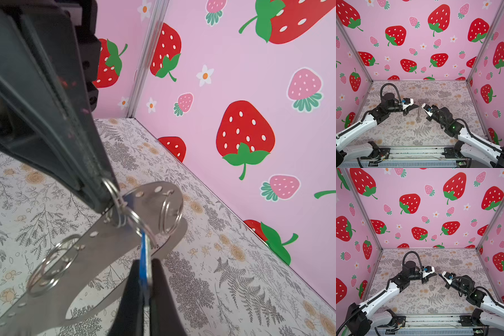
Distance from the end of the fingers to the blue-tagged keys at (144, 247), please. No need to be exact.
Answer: approx 16 mm
